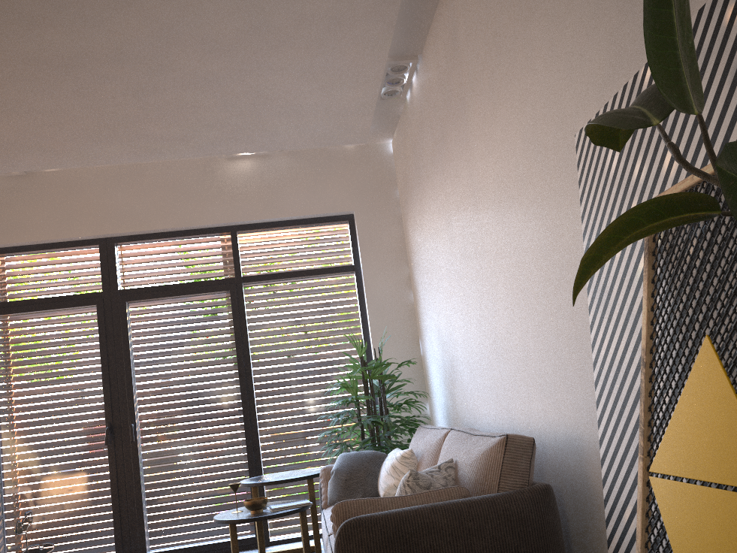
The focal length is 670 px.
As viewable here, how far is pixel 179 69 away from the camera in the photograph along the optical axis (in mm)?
4437

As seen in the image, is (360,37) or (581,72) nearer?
(581,72)

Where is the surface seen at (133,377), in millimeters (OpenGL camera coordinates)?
(-2100, -904, -5918)

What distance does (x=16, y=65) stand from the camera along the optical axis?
4.15 meters

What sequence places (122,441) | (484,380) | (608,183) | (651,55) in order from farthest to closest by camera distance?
1. (122,441)
2. (484,380)
3. (608,183)
4. (651,55)

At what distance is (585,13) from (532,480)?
6.03 feet

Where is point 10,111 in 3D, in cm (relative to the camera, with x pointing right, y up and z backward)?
(-247, 114, -469)

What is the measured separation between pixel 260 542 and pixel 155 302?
7.82ft

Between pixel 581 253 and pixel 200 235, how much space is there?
435 cm

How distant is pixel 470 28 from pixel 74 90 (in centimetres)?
265

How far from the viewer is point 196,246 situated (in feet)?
20.5

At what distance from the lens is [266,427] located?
598 cm

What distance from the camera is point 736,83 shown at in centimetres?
161

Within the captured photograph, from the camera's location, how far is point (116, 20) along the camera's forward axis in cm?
385

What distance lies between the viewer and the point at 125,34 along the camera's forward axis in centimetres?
398

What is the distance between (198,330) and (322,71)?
2.68 metres

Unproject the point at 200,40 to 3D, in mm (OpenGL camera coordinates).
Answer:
(-1018, 1433, -4143)

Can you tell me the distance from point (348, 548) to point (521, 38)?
2286 millimetres

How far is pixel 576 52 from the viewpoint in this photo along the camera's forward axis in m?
2.49

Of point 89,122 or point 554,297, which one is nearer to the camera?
point 554,297

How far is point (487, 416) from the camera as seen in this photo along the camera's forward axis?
413 centimetres

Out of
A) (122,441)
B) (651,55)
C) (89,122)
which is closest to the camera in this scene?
(651,55)

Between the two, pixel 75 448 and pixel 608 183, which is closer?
pixel 608 183
